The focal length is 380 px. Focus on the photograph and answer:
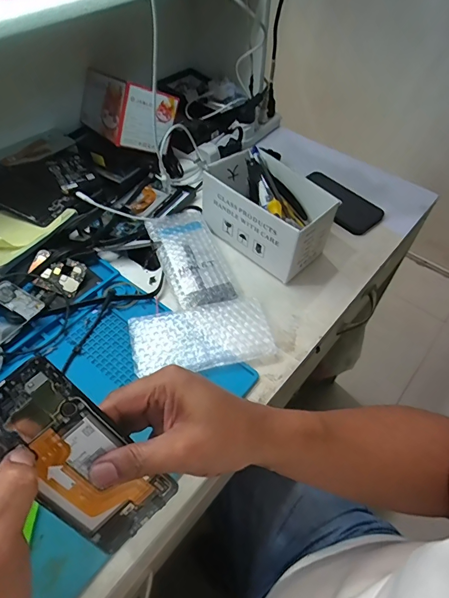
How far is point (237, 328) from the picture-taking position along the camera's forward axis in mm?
478

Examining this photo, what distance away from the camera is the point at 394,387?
1.34 metres

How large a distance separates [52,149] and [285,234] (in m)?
0.45

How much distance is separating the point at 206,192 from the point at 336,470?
0.40 m

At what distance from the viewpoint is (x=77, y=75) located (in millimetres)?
676

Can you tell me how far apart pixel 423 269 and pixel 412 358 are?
42.5cm

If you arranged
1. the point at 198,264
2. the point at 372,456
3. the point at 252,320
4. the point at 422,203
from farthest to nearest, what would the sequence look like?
1. the point at 422,203
2. the point at 198,264
3. the point at 252,320
4. the point at 372,456

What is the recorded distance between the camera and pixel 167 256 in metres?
0.54

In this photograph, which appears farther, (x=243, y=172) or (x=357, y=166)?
(x=357, y=166)

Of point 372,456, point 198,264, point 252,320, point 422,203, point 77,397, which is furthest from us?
point 422,203

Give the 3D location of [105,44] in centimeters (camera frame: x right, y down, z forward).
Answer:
(-20.4, -43.4, 65.1)

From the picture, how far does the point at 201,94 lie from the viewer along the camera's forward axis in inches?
33.50

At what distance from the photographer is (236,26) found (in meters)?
0.73

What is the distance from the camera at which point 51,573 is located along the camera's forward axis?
32.8 cm

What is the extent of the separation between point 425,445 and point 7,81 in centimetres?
80.1

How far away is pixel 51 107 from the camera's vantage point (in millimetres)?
696

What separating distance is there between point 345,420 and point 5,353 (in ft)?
1.25

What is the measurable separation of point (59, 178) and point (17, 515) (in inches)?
20.46

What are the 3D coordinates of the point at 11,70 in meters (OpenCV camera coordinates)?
(-0.355, -0.381, 0.636)

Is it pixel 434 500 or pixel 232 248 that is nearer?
pixel 434 500

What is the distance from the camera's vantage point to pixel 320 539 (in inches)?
19.34

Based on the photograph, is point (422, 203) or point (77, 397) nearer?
point (77, 397)

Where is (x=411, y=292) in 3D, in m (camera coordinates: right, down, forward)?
(0.716, -0.026, 1.458)
